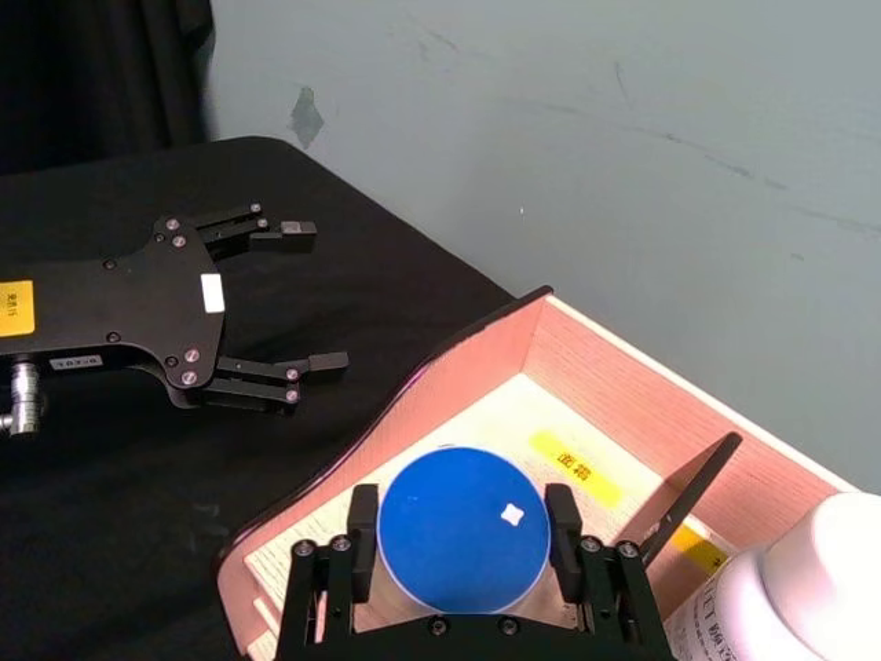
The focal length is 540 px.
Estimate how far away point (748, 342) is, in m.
0.37
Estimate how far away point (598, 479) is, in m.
0.26
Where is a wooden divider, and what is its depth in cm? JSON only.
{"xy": [695, 481], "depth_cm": 20.4}
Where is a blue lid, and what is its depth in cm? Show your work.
Pixel: (464, 526)
Edges: (379, 530), (548, 530)
Span in the image = 548 - 379 = 169 px
Real span ≈ 4.6 cm
Distance from the camera = focal length · real span / span in the image = 540 · 4.6 / 169 = 14.7 cm
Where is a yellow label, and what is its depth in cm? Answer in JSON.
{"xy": [569, 462], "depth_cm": 26.3}
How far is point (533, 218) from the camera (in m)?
0.47
